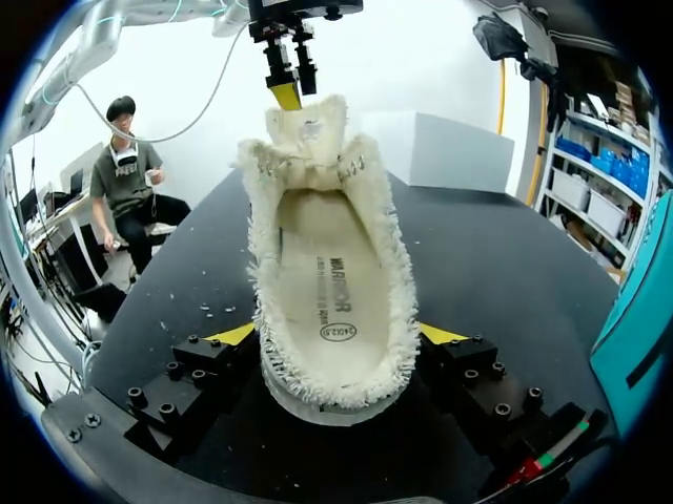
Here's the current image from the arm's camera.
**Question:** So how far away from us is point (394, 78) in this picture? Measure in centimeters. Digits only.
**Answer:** 117.6

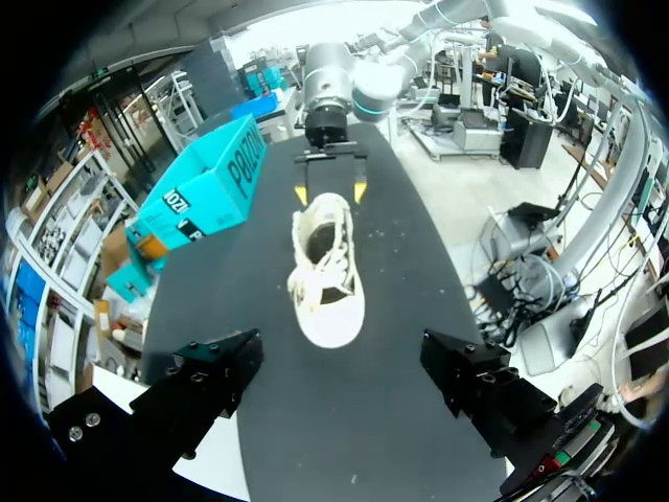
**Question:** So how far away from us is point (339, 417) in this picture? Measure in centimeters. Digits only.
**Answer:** 23.4

